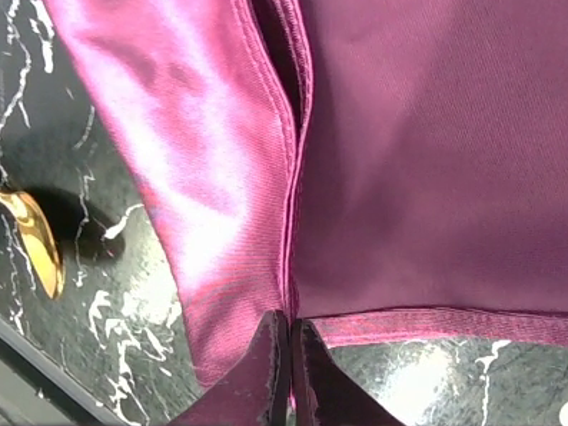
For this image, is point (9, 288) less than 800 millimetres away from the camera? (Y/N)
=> Y.
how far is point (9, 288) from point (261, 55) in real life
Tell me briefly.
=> Taking depth into account, point (261, 55) and point (9, 288) are 229 millimetres apart.
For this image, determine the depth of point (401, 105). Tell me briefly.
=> The depth of point (401, 105) is 140 millimetres.
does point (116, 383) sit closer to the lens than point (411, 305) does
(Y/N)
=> N.
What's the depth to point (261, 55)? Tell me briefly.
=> Point (261, 55) appears at a camera distance of 150 millimetres.
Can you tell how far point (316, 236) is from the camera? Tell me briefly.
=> Along the camera's viewing axis, point (316, 236) is 167 millimetres out.
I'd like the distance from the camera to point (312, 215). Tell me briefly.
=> The depth of point (312, 215) is 165 millimetres.
